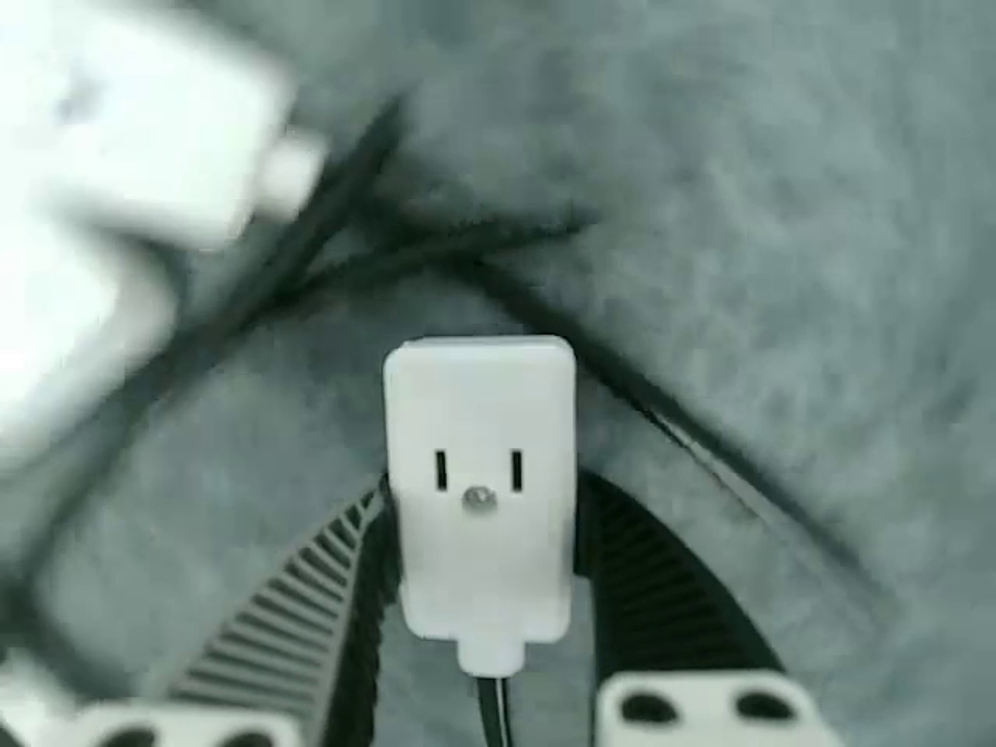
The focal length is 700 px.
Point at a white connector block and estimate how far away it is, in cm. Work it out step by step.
Location: (483, 459)
Edge pixels: (479, 337), (484, 675)
Size in the image = √((484 − 479)² + (675 − 337)²) = 338 px
Actual size ≈ 5.7 cm
Depth = focal length × actual size ÷ size in the image = 700 × 5.7 ÷ 338 = 11.8 cm
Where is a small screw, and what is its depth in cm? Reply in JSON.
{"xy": [478, 498], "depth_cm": 11.1}
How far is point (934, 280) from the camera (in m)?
0.128
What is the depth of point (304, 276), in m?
0.118
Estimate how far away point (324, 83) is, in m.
0.117
